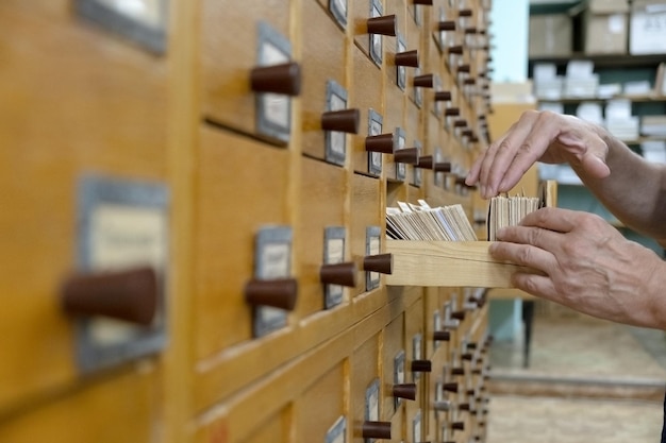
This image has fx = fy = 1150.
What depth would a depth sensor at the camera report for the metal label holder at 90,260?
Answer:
48.2 centimeters.
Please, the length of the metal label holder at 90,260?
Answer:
8.0 centimeters.
